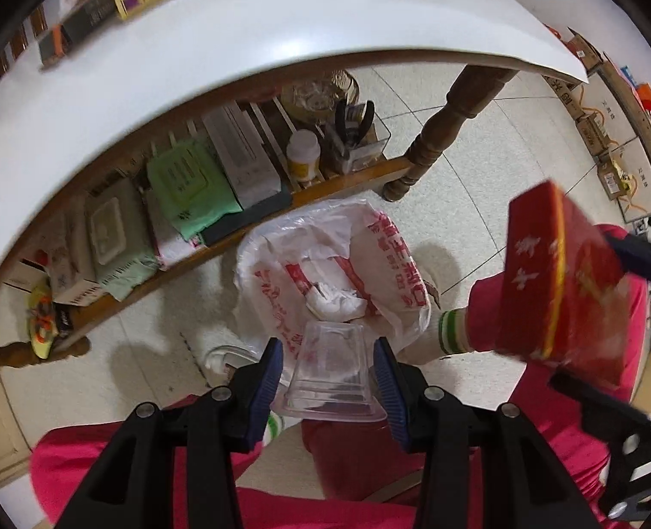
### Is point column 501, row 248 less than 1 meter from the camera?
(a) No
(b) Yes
(b)

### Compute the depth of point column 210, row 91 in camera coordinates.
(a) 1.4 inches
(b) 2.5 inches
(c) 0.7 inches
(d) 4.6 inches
(b)

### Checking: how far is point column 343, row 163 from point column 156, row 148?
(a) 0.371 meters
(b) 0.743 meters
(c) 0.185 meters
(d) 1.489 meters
(a)

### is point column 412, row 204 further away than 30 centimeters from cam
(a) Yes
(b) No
(a)

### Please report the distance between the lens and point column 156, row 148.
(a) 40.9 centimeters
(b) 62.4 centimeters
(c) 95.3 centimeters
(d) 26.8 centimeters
(a)

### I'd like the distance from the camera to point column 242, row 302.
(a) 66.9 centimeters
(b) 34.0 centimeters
(b)

